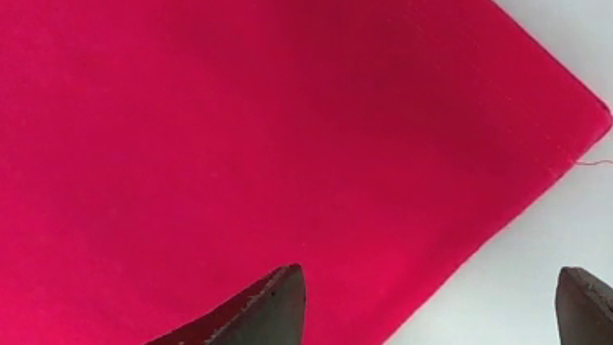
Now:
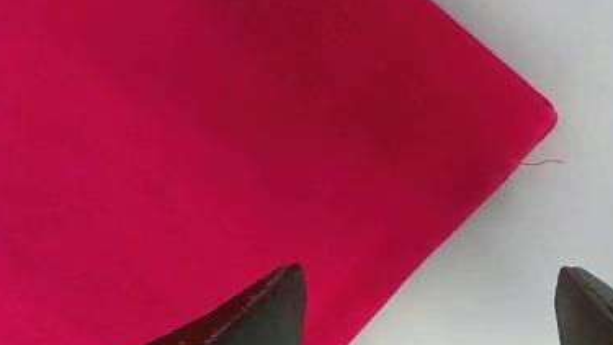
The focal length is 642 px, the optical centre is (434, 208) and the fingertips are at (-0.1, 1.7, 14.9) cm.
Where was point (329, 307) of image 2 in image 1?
[381, 294]
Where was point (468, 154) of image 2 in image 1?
[526, 152]
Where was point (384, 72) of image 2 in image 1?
[449, 72]
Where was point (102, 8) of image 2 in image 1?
[199, 8]
